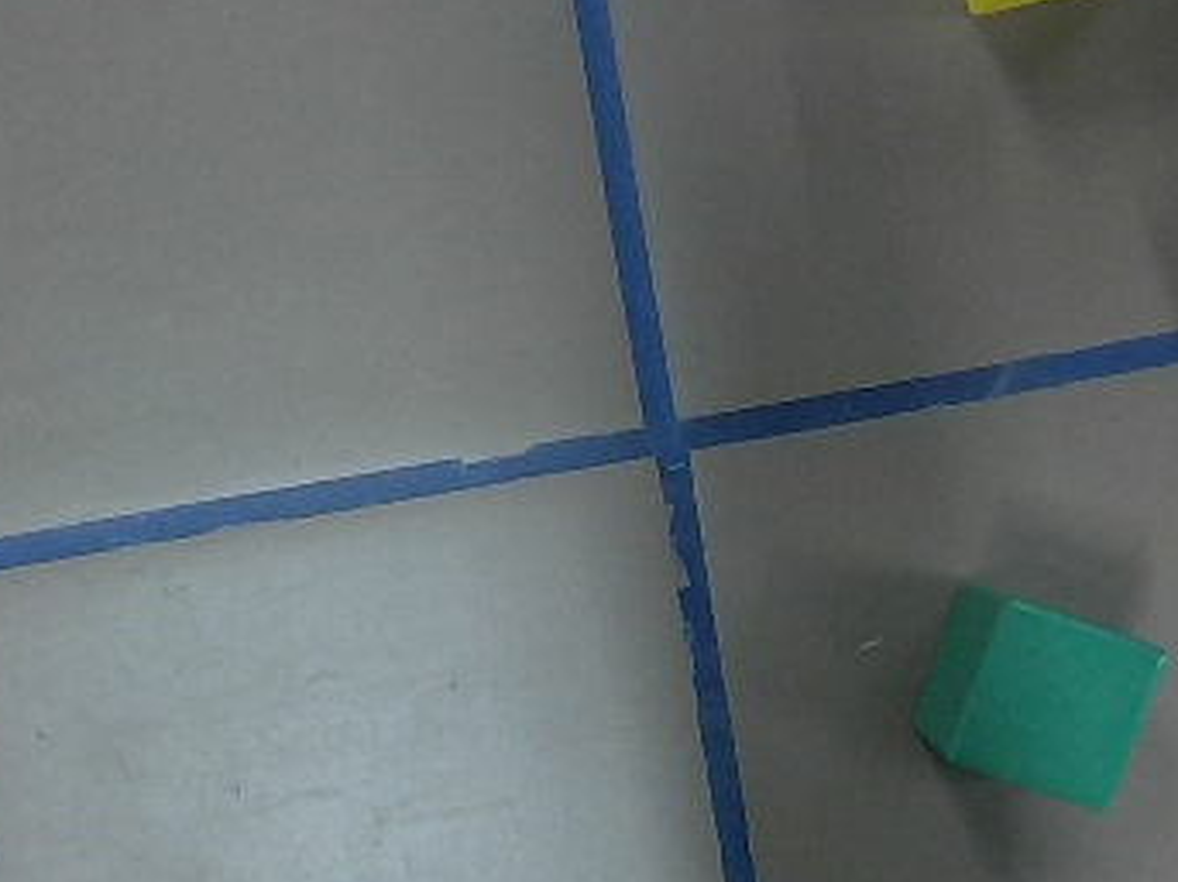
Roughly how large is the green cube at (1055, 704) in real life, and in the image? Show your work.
Actual size ≈ 6.0 cm
Endpoints: (936, 663), (1137, 733)
Size in pixels = √((1137 − 936)² + (733 − 663)²) = 213 px
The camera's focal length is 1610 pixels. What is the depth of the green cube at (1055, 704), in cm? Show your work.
Depth = focal length × actual size / size in pixels = 1610 × 6.0 / 213 = 45.4 cm
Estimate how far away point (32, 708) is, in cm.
50.3
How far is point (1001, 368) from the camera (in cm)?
48.7
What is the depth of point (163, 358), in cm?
48.3
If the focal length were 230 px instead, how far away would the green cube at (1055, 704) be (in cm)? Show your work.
Depth = focal length × actual size / size in pixels = 230 × 6.0 / 213 = 6.5 cm
